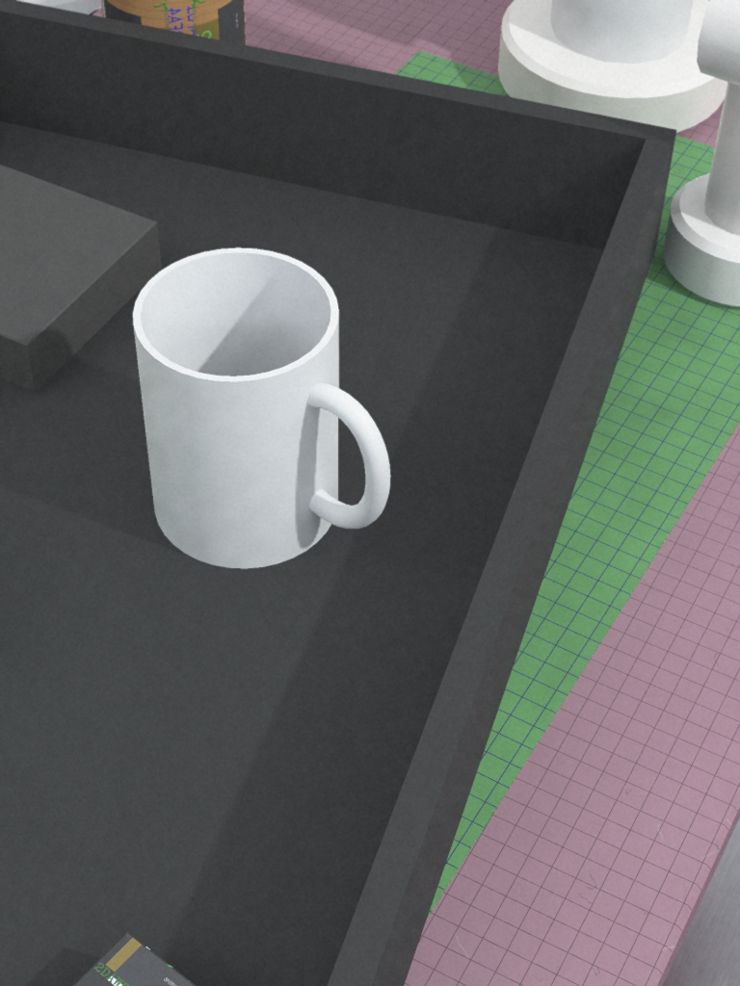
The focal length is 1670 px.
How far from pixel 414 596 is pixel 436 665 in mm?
38

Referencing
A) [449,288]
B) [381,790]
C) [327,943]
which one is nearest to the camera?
[327,943]

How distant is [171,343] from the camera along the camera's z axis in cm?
71.1

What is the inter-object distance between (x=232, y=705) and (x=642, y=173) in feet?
1.078

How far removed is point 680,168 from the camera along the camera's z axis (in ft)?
3.056

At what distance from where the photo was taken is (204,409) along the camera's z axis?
0.653m

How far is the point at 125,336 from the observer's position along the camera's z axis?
0.822 meters

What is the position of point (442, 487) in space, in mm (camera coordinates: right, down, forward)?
(33, -2, 755)

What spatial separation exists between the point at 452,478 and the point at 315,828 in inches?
7.63

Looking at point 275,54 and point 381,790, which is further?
point 275,54

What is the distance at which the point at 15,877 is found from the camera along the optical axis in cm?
61.4

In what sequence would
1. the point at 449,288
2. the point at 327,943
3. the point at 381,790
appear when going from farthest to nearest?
the point at 449,288 > the point at 381,790 > the point at 327,943

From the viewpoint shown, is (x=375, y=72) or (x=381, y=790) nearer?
(x=381, y=790)

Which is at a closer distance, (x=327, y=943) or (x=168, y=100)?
(x=327, y=943)

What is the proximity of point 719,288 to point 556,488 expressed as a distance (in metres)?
0.210

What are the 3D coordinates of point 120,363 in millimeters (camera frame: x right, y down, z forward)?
(-120, -63, 808)

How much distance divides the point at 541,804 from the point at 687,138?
46.1cm

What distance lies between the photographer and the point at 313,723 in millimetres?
664

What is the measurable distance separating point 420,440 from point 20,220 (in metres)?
0.235

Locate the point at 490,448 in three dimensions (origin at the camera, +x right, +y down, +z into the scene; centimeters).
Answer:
(5.6, -2.1, 77.2)

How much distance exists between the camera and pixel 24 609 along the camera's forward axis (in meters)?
0.702

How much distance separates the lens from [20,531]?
732mm

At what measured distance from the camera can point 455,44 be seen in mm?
1017
